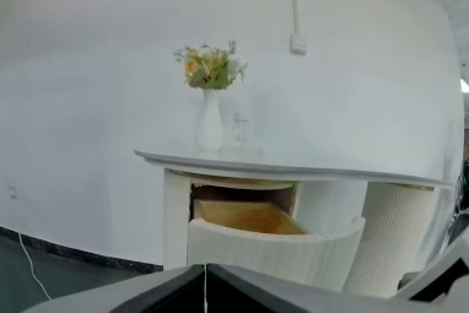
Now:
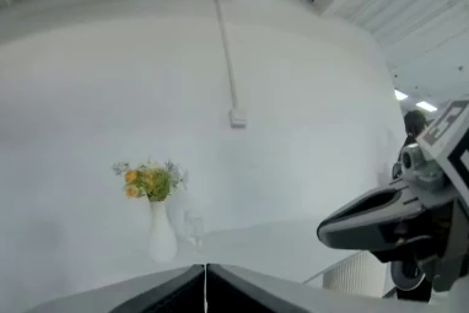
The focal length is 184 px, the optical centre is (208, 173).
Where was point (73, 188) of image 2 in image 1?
[125, 89]
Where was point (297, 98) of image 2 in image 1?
[360, 42]
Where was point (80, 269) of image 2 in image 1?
[119, 169]
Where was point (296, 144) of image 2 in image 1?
[353, 85]
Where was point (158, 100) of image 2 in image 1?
[219, 16]
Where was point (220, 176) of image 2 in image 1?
[272, 96]
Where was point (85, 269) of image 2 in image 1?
[123, 169]
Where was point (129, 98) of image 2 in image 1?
[190, 12]
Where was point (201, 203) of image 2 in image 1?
[250, 119]
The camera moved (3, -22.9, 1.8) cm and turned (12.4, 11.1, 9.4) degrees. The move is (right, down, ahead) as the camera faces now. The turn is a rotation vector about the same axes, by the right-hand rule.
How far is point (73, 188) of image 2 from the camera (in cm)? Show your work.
Match in image 1: (125, 89)
Lens distortion: too large to triangulate
Depth ≈ 78.6 cm
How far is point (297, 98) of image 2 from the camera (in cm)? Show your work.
Match in image 1: (360, 42)
Lens distortion: too large to triangulate
Depth ≈ 108.2 cm
